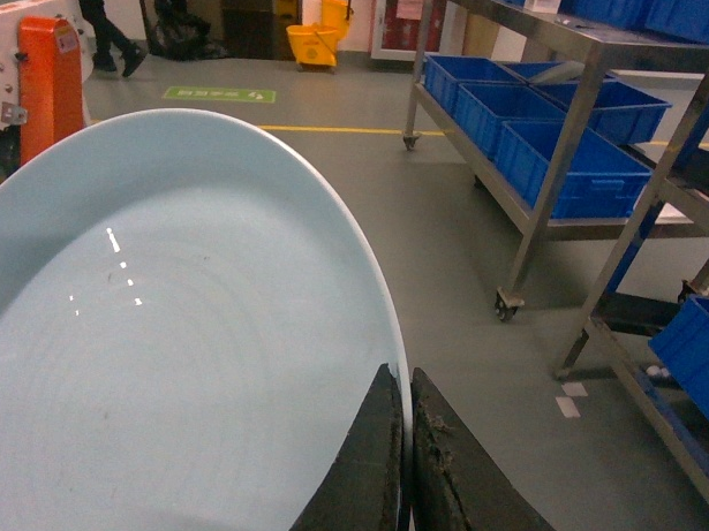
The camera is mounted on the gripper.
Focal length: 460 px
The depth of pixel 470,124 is 192.5 centimeters.
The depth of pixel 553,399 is 136.0 centimeters.
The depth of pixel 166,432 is 12.4 centimeters.
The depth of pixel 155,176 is 14.6 centimeters.
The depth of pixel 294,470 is 10.8 centimeters.
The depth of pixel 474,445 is 7.5 centimeters.
